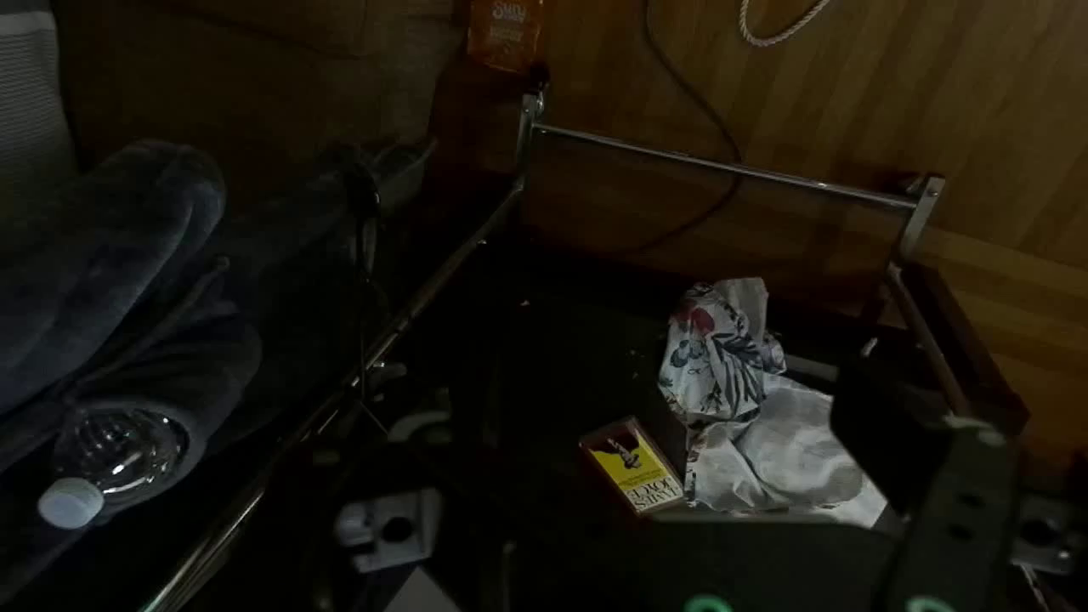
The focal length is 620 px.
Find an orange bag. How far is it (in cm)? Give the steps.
Position in the image: (493, 49)
Opposite edges: (469, 30), (537, 37)
Apparent size = √((537 − 469)² + (37 − 30)²) = 68 px
Real size ≈ 12.5 cm
Distance from the camera = focal length × real size ÷ apparent size = 620 × 12.5 ÷ 68 = 114.0 cm
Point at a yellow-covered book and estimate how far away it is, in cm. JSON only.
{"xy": [621, 449], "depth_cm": 98.1}
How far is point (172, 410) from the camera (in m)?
0.422
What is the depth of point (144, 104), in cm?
90.4
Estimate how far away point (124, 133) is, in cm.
93.8
